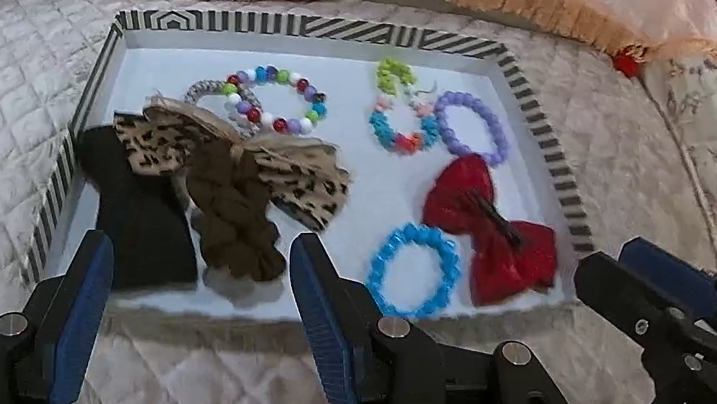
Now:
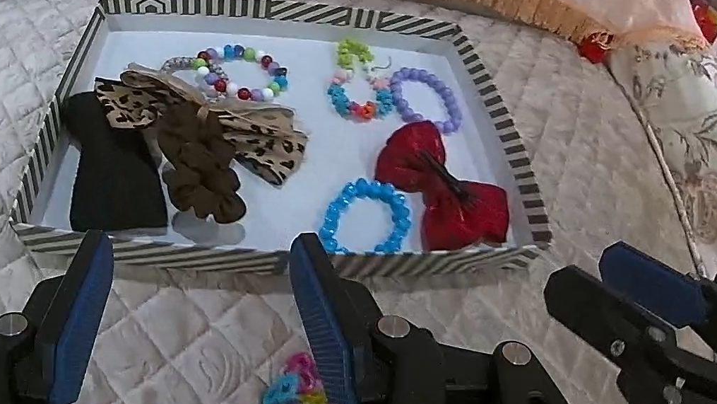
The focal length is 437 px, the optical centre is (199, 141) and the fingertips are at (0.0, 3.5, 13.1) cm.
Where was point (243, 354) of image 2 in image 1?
out of view
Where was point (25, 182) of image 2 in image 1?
[37, 230]
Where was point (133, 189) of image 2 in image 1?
[158, 236]
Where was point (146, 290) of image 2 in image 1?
[175, 353]
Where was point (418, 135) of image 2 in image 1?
[466, 170]
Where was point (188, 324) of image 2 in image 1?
[222, 391]
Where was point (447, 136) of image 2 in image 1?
[495, 169]
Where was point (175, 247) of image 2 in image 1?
[212, 315]
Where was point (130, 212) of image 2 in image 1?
[155, 265]
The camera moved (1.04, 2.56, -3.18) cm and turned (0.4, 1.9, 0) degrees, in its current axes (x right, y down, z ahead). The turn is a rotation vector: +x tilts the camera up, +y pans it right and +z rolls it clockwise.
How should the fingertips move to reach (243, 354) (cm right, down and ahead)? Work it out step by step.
In image 1: out of view, so can't triangulate
Depth by eye ≈ 20.8 cm
Right of the camera ≈ 2.3 cm
Down from the camera ≈ 11.1 cm
Offset = (right, down, depth) - fingertips = (2.3, 11.1, 20.8) - (0.0, 3.5, 13.1) = (2.3, 7.6, 7.7) cm
Would the fingertips close on that exact spot? no
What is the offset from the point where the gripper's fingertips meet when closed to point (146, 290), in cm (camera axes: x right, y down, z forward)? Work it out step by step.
In image 1: (175, 353)
Lens distortion: too large to triangulate
Depth by eye ≈ 23.3 cm
Right of the camera ≈ -2.9 cm
Down from the camera ≈ 8.3 cm
Offset = (right, down, depth) - fingertips = (-2.9, 8.3, 23.3) - (0.0, 3.5, 13.1) = (-2.9, 4.8, 10.2) cm
Would the fingertips close on that exact spot? no
